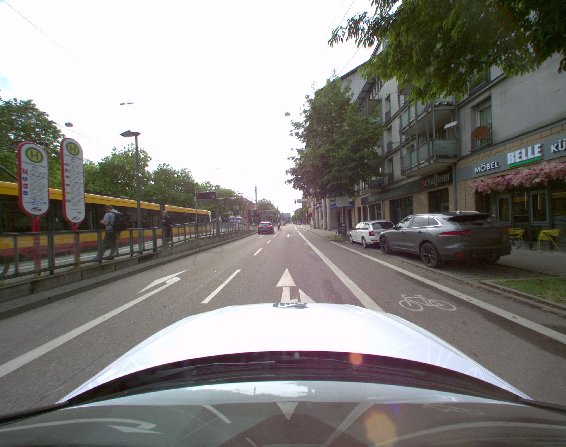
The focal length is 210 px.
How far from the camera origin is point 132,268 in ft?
21.9

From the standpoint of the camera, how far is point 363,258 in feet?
27.8

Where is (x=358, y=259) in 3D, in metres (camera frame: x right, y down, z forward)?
(2.72, 1.42, 8.12)

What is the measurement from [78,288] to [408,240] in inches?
373

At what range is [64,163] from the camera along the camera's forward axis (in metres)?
5.27

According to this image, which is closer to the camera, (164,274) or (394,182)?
(164,274)

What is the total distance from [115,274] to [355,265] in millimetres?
7264

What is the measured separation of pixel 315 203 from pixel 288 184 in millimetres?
21996

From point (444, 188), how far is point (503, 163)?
405 cm

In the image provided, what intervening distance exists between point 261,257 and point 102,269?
515 centimetres

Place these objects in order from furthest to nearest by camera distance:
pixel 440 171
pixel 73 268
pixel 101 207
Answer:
pixel 440 171 → pixel 101 207 → pixel 73 268

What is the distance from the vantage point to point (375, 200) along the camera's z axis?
71.4 feet

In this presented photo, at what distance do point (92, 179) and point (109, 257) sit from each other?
59026 mm

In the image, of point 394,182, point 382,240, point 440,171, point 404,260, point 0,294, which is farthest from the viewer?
point 394,182

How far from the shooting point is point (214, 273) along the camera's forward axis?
21.1 feet

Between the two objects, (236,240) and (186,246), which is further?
(236,240)

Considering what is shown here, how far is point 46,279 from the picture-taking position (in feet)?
14.7

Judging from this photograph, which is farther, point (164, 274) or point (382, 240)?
point (382, 240)

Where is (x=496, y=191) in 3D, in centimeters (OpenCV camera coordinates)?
(949, -139, 959)

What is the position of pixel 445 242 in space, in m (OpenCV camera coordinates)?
(4.44, 0.57, 5.94)

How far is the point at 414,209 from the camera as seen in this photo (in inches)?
598

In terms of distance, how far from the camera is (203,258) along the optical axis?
895 cm

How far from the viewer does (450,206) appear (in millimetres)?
11819
